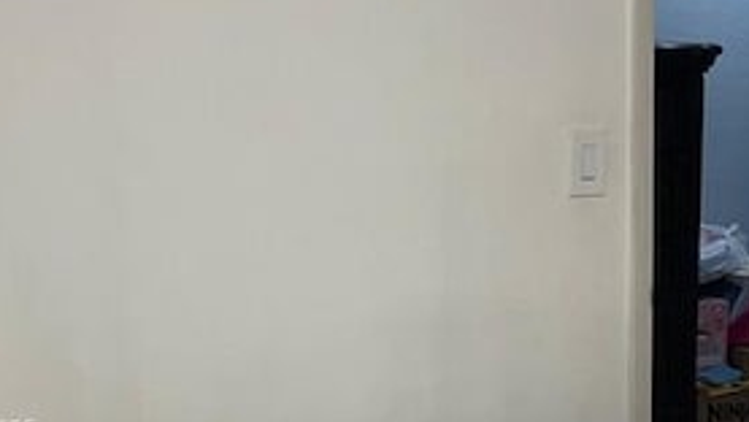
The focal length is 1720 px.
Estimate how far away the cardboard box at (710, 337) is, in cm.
499.2
